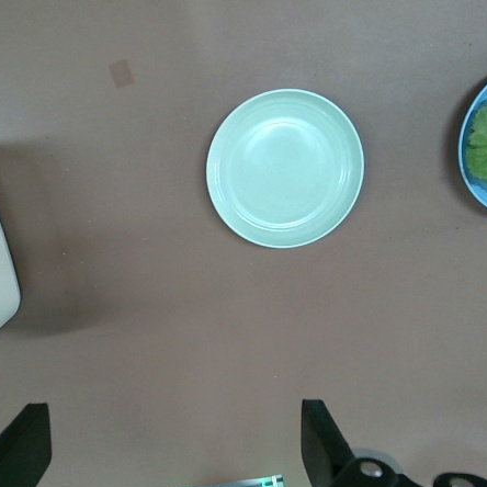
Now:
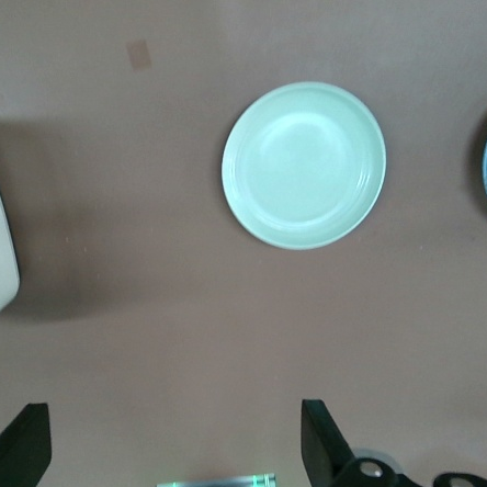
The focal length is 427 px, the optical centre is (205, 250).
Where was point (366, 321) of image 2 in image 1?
[360, 316]
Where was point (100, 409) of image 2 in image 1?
[105, 418]
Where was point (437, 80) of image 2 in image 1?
[407, 78]
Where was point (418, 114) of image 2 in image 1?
[392, 111]
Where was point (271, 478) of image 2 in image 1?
[279, 479]
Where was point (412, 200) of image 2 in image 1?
[394, 194]
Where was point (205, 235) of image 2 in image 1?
[196, 241]
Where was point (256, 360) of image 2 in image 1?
[254, 360]
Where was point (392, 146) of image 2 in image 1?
[369, 143]
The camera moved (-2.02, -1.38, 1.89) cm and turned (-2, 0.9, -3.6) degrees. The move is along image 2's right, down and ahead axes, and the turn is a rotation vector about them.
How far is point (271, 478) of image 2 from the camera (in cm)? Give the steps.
Same point in image 1: (279, 479)
Lens distortion: small
Corrected for the turn = (279, 479) rotated by (2, -0.9, 3.6) degrees = (257, 464)
Shift in x = 257 − 271 = -14 px
Pixels from centre = 257 − 205 = 52 px
Depth = (focal length × move right − pixels from centre × move ahead) / shift = (427 × (-2.02) − 52 × 1.89) / (-14) = (-862.54 − 98.28) / (-14) = -960.82 / (-14) = 68.6 cm
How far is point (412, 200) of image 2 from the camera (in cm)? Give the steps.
Same point in image 1: (394, 194)
Lens distortion: small
Corrected for the turn = (394, 194) rotated by (2, -0.9, 3.6) degrees = (390, 191)
Shift in x = 390 − 412 = -22 px
Pixels from centre = 390 − 205 = 185 px
Depth = (focal length × move right − pixels from centre × move ahead) / shift = (427 × (-2.02) − 185 × 1.89) / (-22) = (-862.54 − 349.65) / (-22) = -1212.19 / (-22) = 55.1 cm
